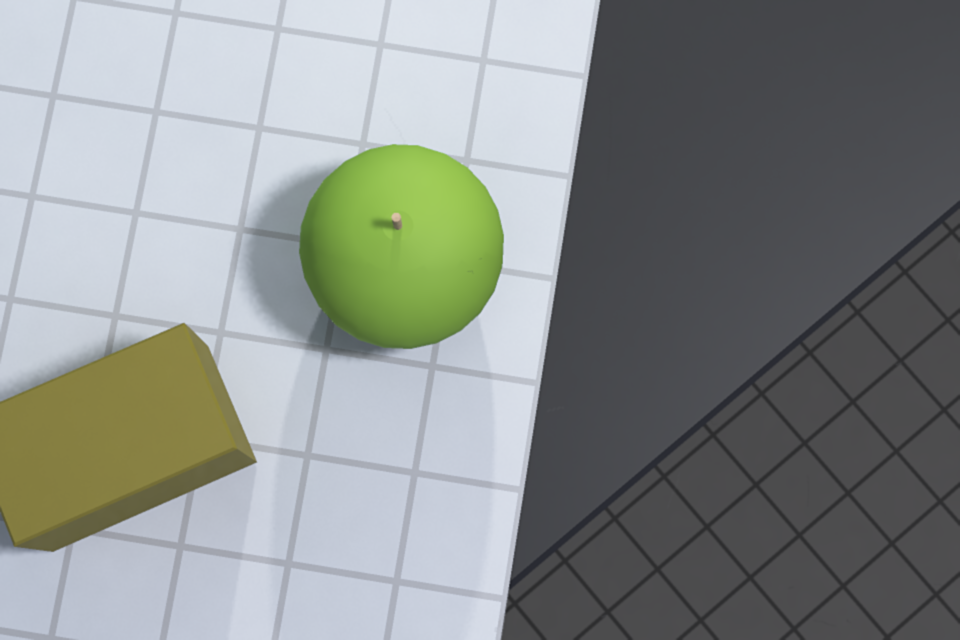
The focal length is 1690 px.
Judging from the image, how far is the spot at pixel (330,243) from the box seen at (116,440)?
[A] 6.8 in [B] 3.2 in
[B] 3.2 in
How far back from the lens is the spot at pixel (0,462)?
[A] 38.6 in [B] 18.5 in
[B] 18.5 in
What's the depth to the box seen at (116,440)?
[A] 18.5 in [B] 8.7 in
[A] 18.5 in
distance camera the spot at pixel (462,313)
[A] 19.1 in [B] 5.4 in [C] 10.2 in
[A] 19.1 in
